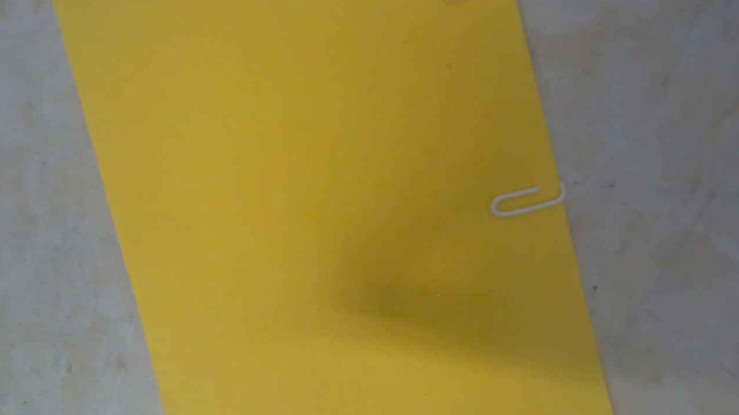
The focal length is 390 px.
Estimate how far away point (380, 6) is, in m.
0.122
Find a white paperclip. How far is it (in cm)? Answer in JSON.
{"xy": [504, 214], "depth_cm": 12.0}
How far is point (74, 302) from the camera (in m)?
0.145
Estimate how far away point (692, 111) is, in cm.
11.1
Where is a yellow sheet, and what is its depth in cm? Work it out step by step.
Location: (314, 109)
Edge pixels: (117, 228), (543, 125)
Size in the image = sqrt((543 - 117)^2 + (228 - 125)^2) = 438 px
Actual size: about 14.6 cm
Distance from the camera = focal length * actual size / size in the image = 390 * 14.6 / 438 = 13.0 cm
